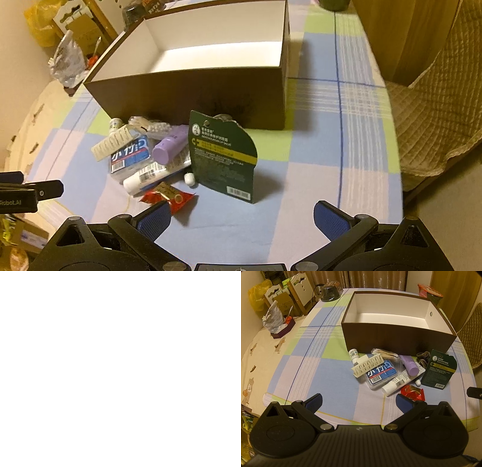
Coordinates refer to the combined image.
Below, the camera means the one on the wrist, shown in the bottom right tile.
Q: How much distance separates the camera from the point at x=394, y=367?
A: 297 mm.
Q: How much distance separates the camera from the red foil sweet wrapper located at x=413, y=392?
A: 247 mm.
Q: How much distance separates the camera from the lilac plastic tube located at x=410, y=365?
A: 261 mm.
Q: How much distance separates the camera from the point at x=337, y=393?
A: 298 mm.
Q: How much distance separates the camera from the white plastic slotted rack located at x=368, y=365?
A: 286 mm.
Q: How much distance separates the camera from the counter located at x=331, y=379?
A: 320 mm.
